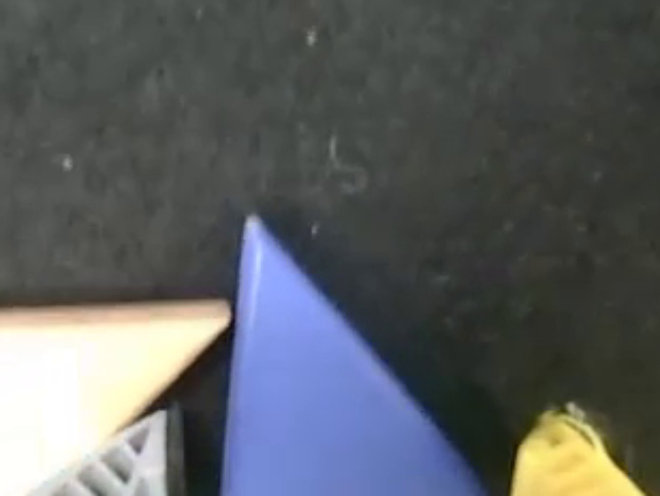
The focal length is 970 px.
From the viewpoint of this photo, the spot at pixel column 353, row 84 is 11 cm away.
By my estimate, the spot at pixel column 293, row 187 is 11 cm from the camera.
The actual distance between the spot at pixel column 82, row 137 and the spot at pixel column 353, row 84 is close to 3 cm.
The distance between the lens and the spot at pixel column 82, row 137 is 11 cm.
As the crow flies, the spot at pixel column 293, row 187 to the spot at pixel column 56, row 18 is 3 cm.
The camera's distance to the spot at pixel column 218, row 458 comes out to 12 cm.
